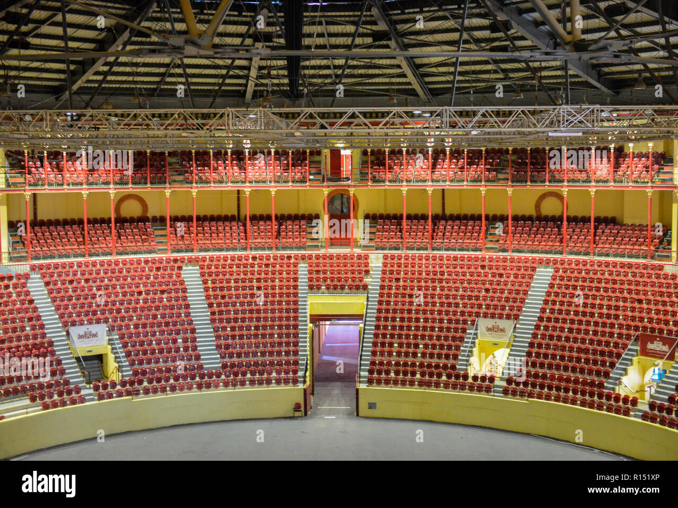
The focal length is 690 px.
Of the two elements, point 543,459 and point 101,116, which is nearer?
point 543,459

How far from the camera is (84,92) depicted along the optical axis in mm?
34498

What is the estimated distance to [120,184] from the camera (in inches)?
1316

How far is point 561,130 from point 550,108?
939 mm

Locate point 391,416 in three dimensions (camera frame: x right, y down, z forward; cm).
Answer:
(196, 609, 2593)

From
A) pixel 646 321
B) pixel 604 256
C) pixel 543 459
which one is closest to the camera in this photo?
pixel 543 459

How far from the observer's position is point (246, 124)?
2529 cm

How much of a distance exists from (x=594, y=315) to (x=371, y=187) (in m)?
12.8

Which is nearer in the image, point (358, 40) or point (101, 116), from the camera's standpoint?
point (101, 116)

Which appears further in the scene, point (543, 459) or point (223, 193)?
point (223, 193)

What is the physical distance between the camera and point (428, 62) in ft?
107

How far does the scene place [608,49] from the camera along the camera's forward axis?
16.5m

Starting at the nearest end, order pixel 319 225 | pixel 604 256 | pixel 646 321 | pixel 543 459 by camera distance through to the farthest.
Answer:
pixel 543 459
pixel 646 321
pixel 604 256
pixel 319 225

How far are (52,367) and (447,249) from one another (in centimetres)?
1846

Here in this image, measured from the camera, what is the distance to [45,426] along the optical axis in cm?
2268

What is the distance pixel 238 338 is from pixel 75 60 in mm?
14855

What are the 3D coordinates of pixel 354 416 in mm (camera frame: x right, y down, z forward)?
(571, 6143, 26077)

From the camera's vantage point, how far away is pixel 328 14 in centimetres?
2844

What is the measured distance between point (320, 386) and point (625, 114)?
19.1 meters

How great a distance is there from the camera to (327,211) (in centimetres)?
3460

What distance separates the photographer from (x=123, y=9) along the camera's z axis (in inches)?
1046

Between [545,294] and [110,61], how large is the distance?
21.6 meters

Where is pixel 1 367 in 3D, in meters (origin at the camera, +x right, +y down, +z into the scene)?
(-11.36, 3.83, 23.35)
